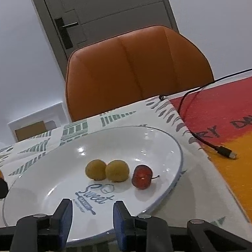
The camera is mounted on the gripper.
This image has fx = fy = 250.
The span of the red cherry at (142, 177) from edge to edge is 2.3 centimetres.
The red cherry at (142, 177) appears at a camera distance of 24.7 centimetres.
